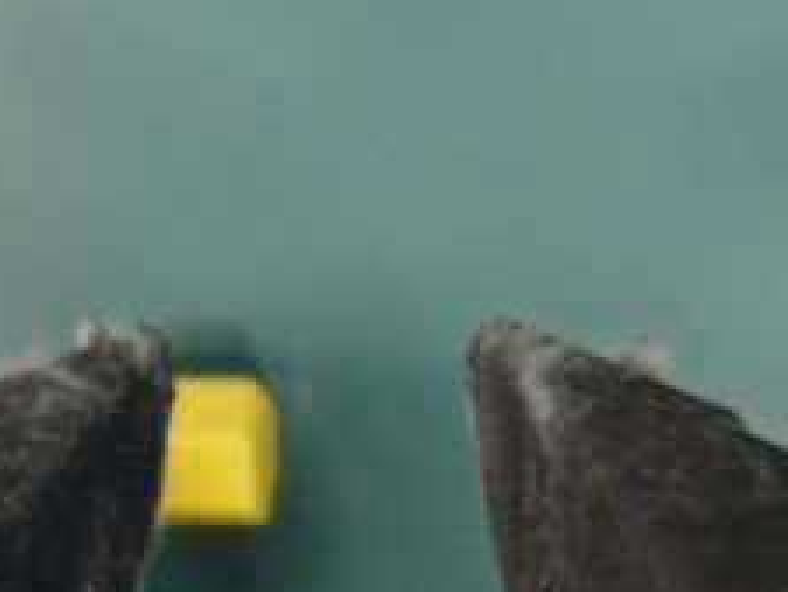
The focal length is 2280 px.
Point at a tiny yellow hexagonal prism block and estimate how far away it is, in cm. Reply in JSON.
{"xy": [222, 436], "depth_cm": 22.4}
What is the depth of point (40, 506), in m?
0.117
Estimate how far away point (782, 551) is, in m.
0.099
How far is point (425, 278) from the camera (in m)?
0.230
